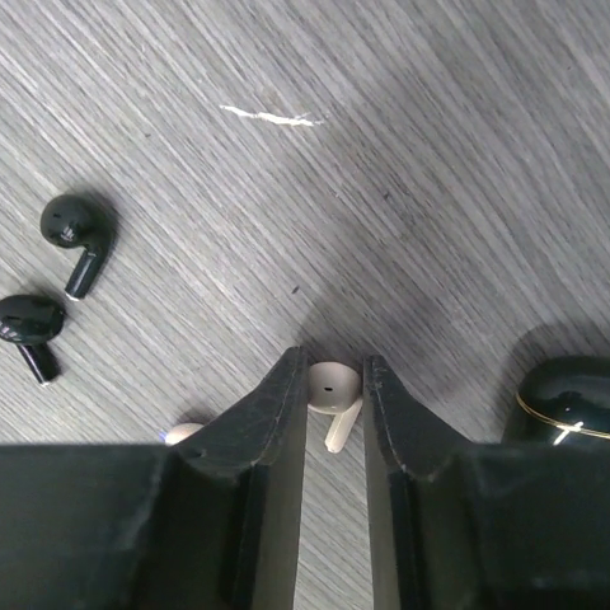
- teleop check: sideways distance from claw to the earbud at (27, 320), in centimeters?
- Roughly 8.8 centimeters to the left for the earbud at (27, 320).
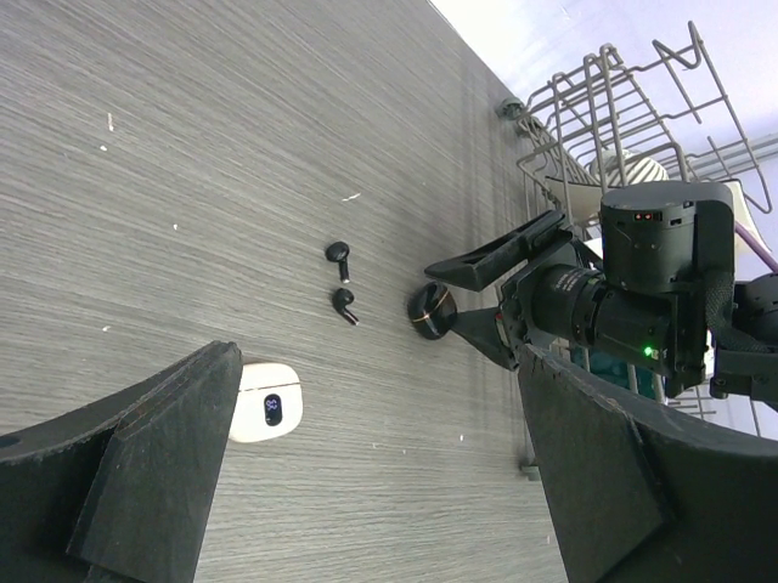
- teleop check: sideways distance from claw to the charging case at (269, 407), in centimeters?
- Roughly 6.6 centimeters to the left for the charging case at (269, 407).
